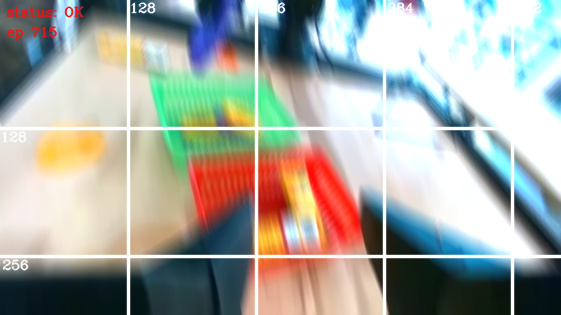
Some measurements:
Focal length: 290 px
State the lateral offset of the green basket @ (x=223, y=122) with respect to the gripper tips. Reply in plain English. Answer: Looks like 8.4 cm left.
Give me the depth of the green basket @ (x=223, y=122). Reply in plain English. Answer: 32.7 cm or so.
